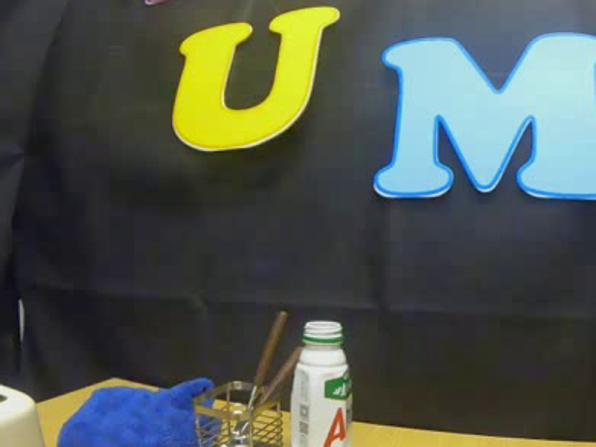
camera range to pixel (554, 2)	0.659 meters
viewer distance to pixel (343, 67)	0.779 meters
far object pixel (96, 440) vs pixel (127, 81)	pixel (127, 81)
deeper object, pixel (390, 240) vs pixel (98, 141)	pixel (98, 141)
